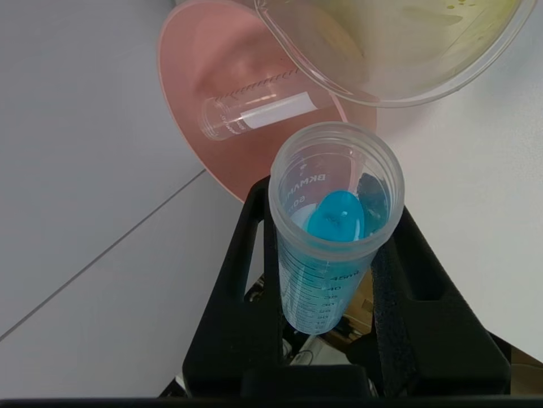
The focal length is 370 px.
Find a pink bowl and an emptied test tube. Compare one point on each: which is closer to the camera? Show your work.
Pink bowl: pixel (222, 52), depth ≈ 24.4 cm
Emptied test tube: pixel (285, 95), depth ≈ 22.1 cm
Depths: 22.1 < 24.4
Answer: emptied test tube
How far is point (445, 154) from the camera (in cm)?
23.6
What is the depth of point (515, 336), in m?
0.308
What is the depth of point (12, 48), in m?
0.213
